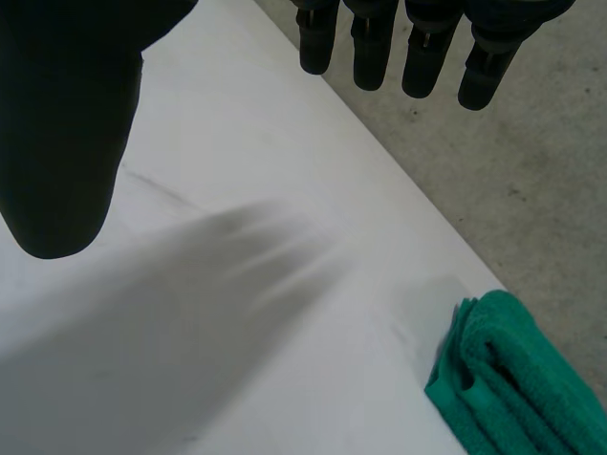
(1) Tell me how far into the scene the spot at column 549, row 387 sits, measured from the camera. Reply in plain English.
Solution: It's 10.3 inches away.
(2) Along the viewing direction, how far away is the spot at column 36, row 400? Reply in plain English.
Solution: I'd say 5.1 inches.
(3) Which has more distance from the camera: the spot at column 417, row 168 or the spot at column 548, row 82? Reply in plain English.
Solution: The spot at column 417, row 168 is further.
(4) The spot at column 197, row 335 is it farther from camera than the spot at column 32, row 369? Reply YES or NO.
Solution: YES
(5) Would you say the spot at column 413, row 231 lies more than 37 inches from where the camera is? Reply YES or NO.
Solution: NO
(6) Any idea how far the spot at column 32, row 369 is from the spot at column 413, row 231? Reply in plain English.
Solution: Looks like 16.8 inches.
